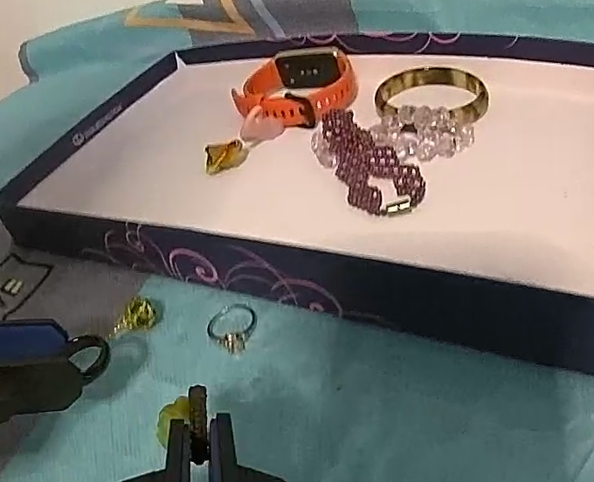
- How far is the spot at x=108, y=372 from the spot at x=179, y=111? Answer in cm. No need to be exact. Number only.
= 22
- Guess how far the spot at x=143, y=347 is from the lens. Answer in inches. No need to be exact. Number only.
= 8
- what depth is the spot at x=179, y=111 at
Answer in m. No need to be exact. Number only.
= 0.35
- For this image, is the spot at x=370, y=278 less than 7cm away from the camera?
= No
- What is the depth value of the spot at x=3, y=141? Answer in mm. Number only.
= 424
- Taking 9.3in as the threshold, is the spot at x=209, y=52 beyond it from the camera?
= Yes
